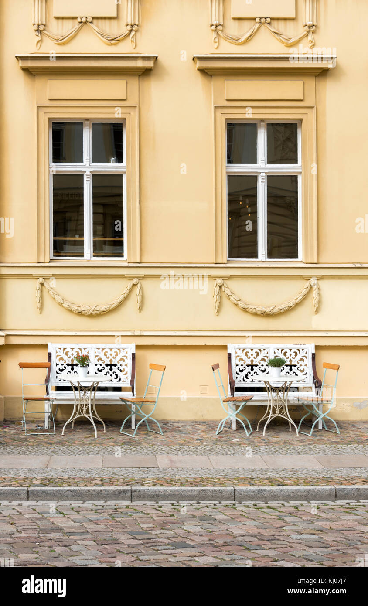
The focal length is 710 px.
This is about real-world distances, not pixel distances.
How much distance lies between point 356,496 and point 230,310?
4.75 meters

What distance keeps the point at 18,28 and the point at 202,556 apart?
9.18 metres

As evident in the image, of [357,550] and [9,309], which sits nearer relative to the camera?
[357,550]

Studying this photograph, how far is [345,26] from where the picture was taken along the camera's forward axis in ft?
38.0

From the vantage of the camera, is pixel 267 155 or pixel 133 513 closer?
pixel 133 513

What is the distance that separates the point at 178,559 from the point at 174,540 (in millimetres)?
502

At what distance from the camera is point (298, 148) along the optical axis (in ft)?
38.4

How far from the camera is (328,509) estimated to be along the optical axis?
6.79 meters

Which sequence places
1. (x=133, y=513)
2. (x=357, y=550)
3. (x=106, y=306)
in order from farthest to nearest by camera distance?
(x=106, y=306) → (x=133, y=513) → (x=357, y=550)

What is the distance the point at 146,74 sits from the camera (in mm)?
11430

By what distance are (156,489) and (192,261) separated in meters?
5.06

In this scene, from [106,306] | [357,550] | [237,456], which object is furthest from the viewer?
[106,306]

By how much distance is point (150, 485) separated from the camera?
285 inches

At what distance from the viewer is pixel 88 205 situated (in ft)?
38.1

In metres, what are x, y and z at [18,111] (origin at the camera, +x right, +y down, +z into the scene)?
(-2.64, -3.04, 11.36)

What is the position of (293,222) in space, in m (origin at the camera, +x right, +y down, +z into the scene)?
(1.80, -1.32, 11.76)

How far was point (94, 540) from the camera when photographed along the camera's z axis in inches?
222

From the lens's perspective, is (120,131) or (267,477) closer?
(267,477)

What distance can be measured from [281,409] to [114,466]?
386cm

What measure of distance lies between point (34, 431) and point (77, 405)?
1098 mm

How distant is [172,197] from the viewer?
11.4 meters

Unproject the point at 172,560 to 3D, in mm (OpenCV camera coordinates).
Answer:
(-80, 1853, 5148)

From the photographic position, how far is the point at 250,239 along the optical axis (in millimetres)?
11750
